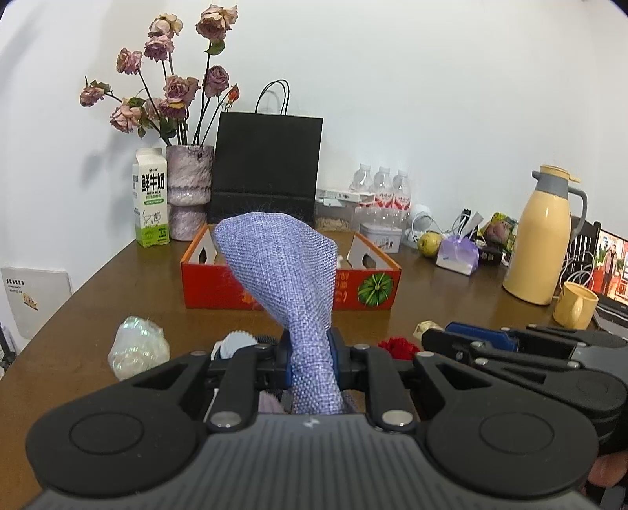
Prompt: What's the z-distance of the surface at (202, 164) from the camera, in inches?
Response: 25.4 inches.

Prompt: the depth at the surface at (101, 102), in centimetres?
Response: 60.8 centimetres.

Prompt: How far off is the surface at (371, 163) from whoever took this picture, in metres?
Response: 0.825 metres.

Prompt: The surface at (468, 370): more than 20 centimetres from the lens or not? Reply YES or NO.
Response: NO.

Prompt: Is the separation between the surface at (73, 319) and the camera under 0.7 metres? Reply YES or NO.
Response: YES.

